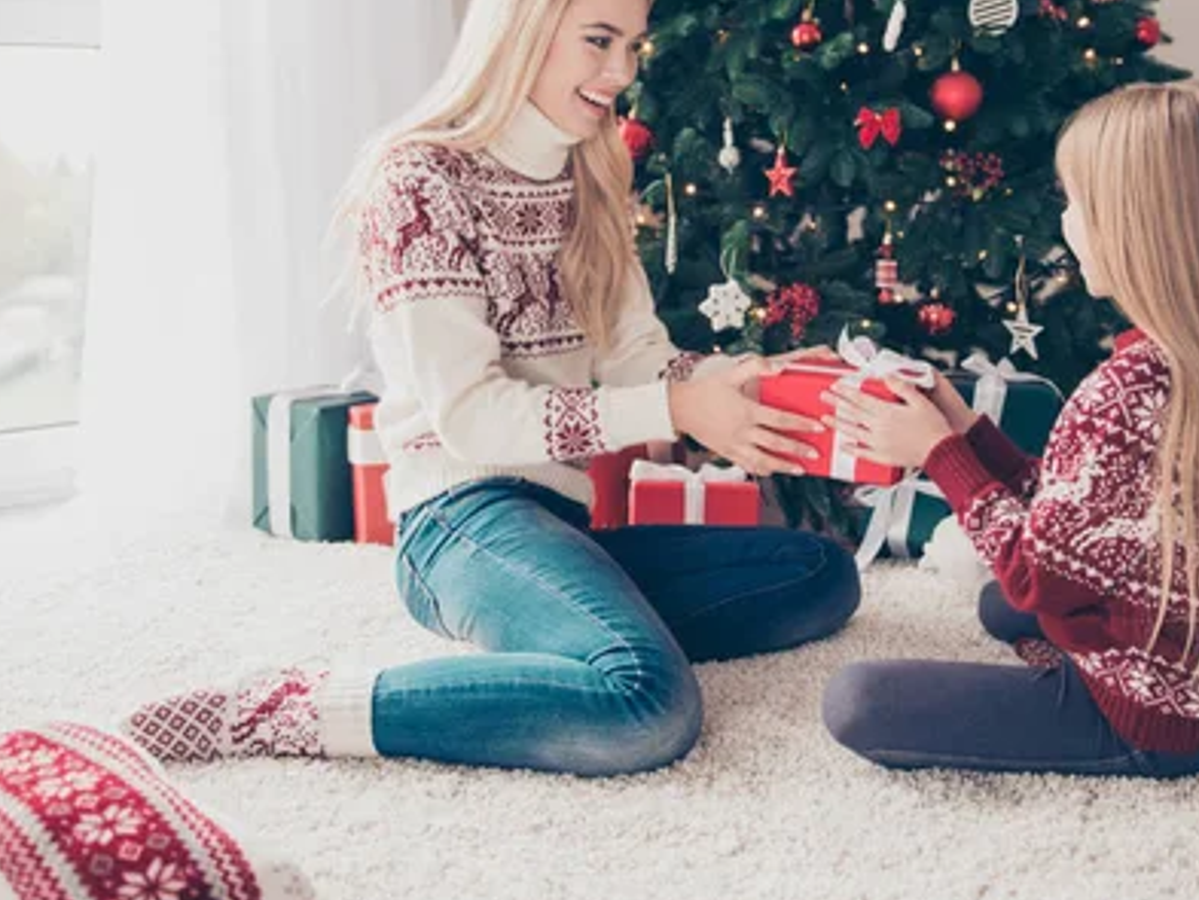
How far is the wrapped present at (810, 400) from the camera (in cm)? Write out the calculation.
Opposite edges: (758, 384), (932, 384)
Physical size ≈ 20.1 cm
Size in the image = 932 - 758 = 174 px
Focal length ≈ 1440 px
Depth = focal length * physical size / size in the image = 1440 * 20.1 / 174 = 166.3 cm
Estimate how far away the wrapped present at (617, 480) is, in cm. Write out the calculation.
Opposite edges: (590, 462), (678, 461)
Physical size ≈ 14.2 cm
Size in the image = sqrt((678 - 590)^2 + (462 - 461)^2) = 88 px
Depth = focal length * physical size / size in the image = 1440 * 14.2 / 88 = 232.4 cm
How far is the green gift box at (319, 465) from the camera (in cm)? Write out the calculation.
Opposite edges: (315, 389), (315, 542)
Physical size ≈ 26.0 cm
Size in the image = 542 - 389 = 153 px
Depth = focal length * physical size / size in the image = 1440 * 26.0 / 153 = 244.7 cm
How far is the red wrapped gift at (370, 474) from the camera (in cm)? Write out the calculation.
Opposite edges: (363, 403), (375, 544)
Physical size ≈ 23.5 cm
Size in the image = sqrt((375 - 363)^2 + (544 - 403)^2) = 142 px
Depth = focal length * physical size / size in the image = 1440 * 23.5 / 142 = 238.3 cm
